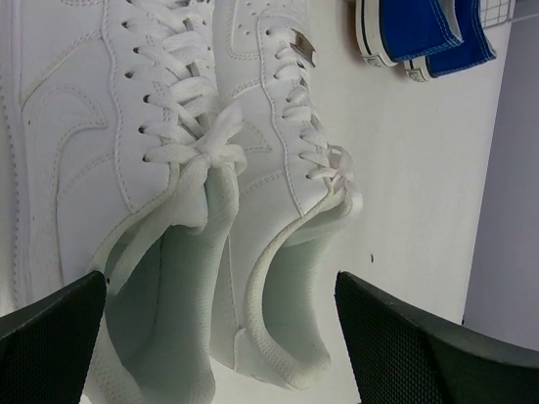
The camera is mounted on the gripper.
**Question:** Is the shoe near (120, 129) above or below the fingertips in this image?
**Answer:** Above

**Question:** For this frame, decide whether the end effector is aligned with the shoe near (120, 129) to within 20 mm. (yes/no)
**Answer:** No

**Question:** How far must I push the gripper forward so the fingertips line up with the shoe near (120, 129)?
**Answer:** 1.6 in

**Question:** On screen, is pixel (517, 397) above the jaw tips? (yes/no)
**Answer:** No

